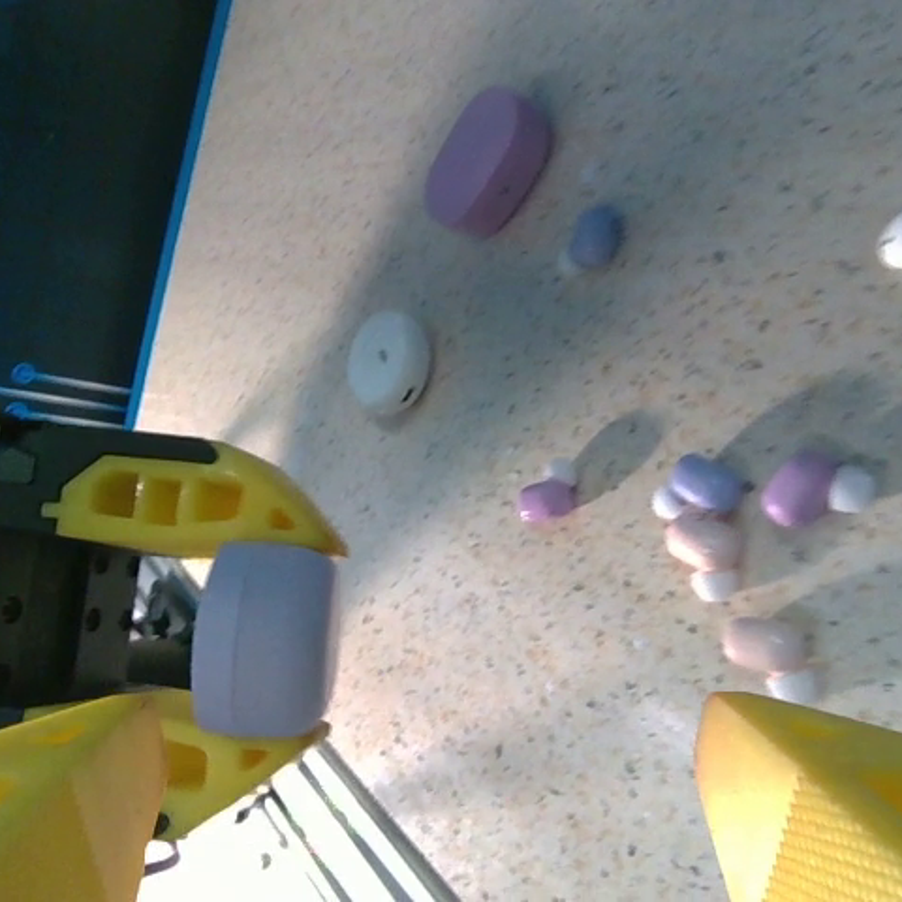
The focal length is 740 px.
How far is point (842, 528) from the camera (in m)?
0.195
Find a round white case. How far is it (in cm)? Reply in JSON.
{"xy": [388, 359], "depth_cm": 33.3}
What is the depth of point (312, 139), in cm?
46.3
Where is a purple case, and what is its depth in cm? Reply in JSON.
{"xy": [489, 158], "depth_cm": 29.0}
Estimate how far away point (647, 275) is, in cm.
25.4
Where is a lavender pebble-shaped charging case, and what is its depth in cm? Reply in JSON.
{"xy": [260, 637], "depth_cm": 14.6}
